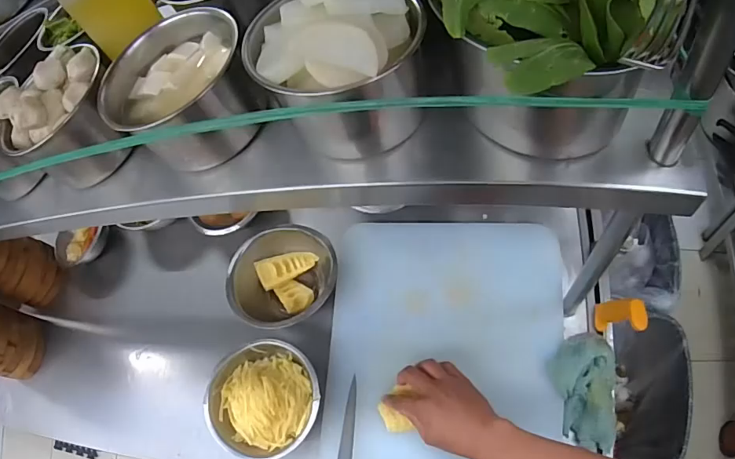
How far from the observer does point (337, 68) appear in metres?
0.275

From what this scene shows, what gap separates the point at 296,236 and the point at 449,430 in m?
0.378

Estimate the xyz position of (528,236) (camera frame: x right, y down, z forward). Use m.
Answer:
(0.242, 0.003, 0.701)

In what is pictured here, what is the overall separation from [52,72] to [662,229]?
4.141 ft

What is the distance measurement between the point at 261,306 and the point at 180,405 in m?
0.229

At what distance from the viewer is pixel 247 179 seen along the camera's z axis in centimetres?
41.6

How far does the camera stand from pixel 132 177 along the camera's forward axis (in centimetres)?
43.8

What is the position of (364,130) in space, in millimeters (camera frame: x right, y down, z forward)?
(-1, -76, 364)

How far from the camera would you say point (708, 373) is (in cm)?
128.9

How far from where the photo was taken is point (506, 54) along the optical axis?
24.4 cm

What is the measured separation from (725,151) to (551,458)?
151.6 centimetres

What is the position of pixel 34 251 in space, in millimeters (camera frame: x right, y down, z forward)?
(-662, 17, 806)

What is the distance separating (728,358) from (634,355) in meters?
0.450

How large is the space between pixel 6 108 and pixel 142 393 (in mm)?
590

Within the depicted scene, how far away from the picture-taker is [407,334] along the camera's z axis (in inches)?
26.67

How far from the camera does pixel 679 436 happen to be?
849 mm

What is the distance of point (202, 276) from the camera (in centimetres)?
81.8

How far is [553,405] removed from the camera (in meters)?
0.602
